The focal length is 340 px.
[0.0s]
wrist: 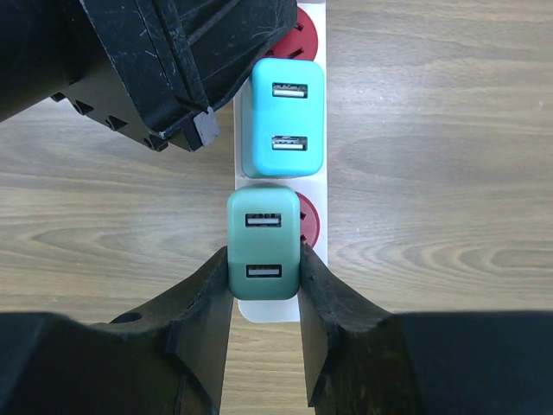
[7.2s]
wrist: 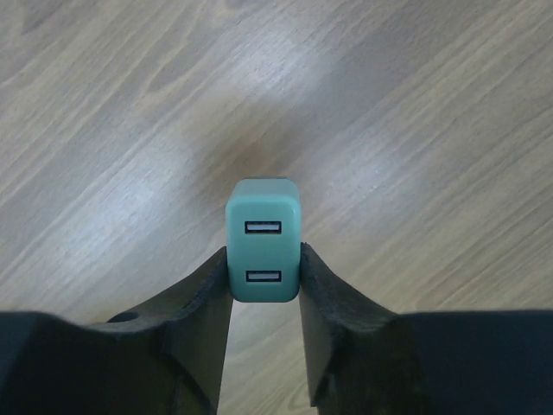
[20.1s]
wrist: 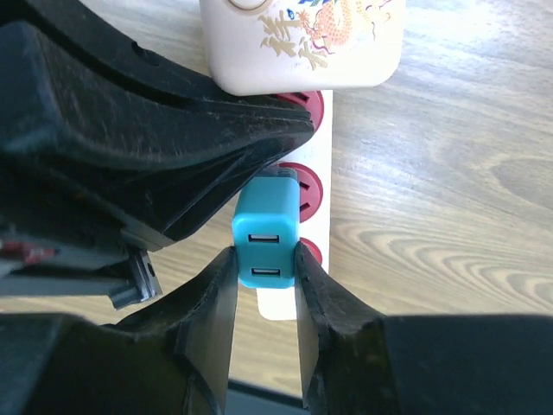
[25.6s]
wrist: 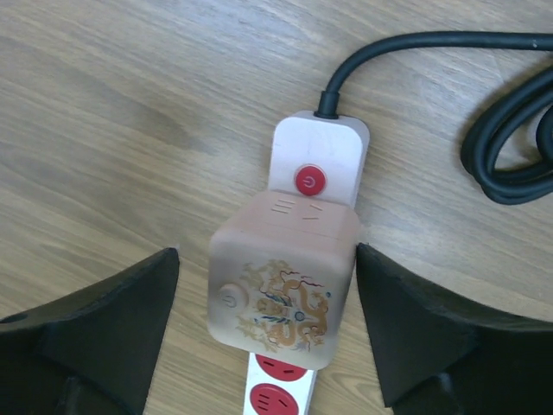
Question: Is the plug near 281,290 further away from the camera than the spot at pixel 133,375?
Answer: Yes

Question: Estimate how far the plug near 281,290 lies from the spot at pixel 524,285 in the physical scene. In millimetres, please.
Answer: Approximately 168 mm

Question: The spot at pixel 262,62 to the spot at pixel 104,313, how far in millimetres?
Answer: Approximately 152 mm

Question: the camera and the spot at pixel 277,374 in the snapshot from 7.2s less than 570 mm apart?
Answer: Yes

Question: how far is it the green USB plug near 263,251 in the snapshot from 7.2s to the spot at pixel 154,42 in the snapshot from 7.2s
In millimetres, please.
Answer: Approximately 129 mm

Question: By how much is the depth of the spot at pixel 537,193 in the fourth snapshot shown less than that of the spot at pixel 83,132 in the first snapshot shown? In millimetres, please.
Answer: 50 mm

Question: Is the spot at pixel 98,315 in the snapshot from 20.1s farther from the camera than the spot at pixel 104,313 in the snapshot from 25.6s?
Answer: Yes

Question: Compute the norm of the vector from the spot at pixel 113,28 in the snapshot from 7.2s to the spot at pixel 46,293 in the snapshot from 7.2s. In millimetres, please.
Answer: Approximately 156 mm

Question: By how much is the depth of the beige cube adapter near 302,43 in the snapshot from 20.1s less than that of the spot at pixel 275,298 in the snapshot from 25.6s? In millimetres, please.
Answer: 38 mm

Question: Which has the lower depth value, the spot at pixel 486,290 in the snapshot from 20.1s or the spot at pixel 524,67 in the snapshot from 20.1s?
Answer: The spot at pixel 524,67 in the snapshot from 20.1s

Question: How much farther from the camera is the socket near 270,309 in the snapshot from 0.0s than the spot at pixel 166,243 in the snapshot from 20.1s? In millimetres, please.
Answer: 41 mm

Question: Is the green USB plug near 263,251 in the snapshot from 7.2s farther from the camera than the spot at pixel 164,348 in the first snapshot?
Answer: Yes

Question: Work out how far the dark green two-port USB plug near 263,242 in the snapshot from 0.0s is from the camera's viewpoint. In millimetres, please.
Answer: Approximately 127 mm

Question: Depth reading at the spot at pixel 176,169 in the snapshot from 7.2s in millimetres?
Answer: Approximately 192 mm

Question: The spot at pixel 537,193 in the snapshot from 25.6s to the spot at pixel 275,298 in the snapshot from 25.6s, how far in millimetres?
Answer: Approximately 143 mm

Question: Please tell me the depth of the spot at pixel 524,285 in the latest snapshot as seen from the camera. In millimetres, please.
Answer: Approximately 206 mm

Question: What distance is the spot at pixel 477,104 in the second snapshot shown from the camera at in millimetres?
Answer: Approximately 199 mm

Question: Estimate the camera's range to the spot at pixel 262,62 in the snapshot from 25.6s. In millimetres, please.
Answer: Approximately 188 mm

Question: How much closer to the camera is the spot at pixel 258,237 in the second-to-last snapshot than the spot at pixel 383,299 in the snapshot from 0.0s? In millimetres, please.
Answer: 113 mm

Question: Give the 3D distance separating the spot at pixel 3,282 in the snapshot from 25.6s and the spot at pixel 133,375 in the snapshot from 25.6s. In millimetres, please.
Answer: Approximately 282 mm

